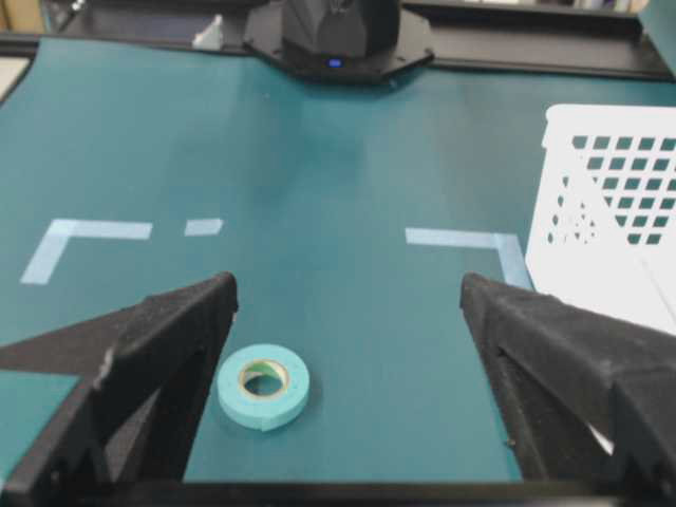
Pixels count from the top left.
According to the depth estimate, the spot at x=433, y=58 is 74.1 centimetres from the camera.
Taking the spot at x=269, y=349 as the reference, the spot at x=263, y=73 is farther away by 29.3 centimetres.
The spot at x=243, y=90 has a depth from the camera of 68.1 centimetres.
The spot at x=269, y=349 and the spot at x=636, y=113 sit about 27.6 centimetres from each other.
